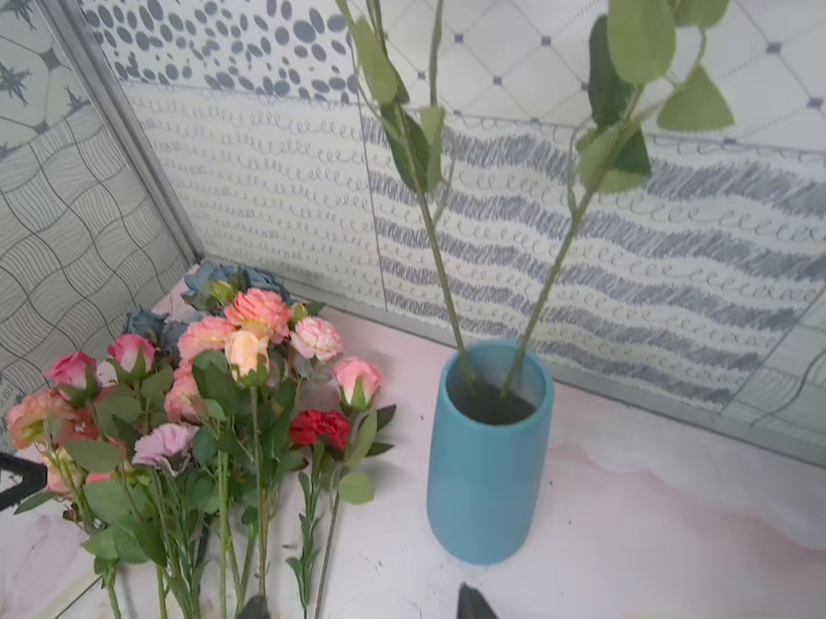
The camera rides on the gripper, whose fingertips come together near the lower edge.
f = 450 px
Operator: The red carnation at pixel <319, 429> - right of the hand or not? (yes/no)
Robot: no
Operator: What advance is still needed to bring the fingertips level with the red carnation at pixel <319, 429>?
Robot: Around 32.6 cm to go.
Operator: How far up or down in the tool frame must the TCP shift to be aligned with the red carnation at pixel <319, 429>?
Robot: The gripper should go 17.9 cm down.
